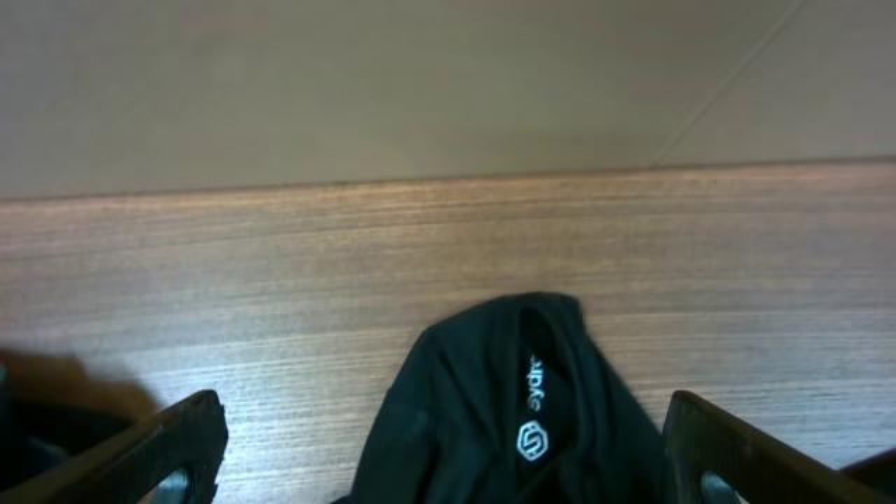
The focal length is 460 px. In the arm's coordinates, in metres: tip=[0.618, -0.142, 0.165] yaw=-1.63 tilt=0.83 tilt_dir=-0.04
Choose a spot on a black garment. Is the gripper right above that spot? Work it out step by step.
Black garment: pixel (511, 424)
Spot straight below the gripper: (452, 424)
Error right in the image ≈ 0.032 m
Error up in the image ≈ 0.000 m
Image right, in the arm's axes = (cos(yaw), sin(yaw)) = (cos(-1.63), sin(-1.63)) = (-0.059, -0.998)
Image up, in the arm's axes = (-sin(yaw), cos(yaw)) = (0.998, -0.059)
Move = error right × image right + error up × image up = 0.032 × (-0.059, -0.998) + 0.000 × (0.998, -0.059) = (-0.002, -0.032) m
Goal = tip + move = (0.618, -0.142) + (-0.002, -0.032) = (0.616, -0.174) m
Distance to move = √((-0.002)² + (-0.032)²) = 0.032 m
Lined up (within 0.02 m)? 0.032 ≥ 0.02, so no
